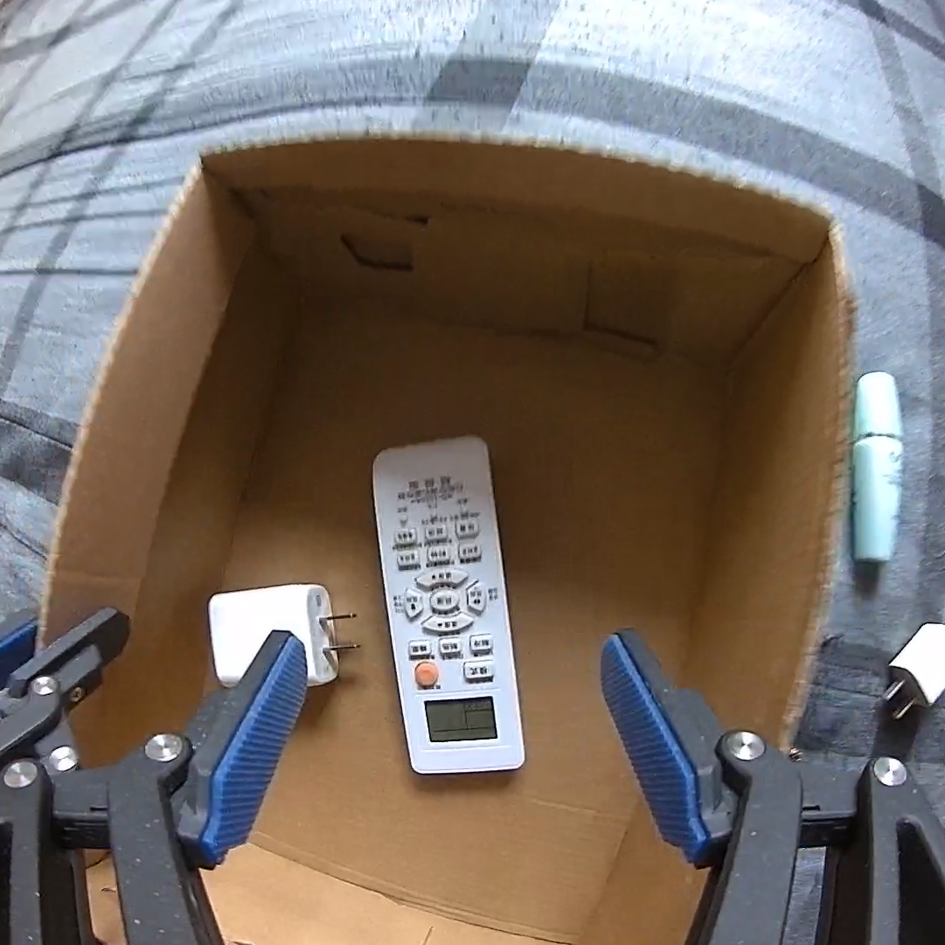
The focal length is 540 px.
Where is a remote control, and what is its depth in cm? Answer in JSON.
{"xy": [434, 504], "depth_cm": 20.5}
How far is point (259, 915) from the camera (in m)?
0.165
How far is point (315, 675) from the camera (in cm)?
20.1
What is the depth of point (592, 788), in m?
0.200
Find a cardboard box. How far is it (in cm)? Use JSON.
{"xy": [639, 335], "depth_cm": 21.1}
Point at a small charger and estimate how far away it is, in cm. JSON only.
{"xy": [240, 615], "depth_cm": 20.8}
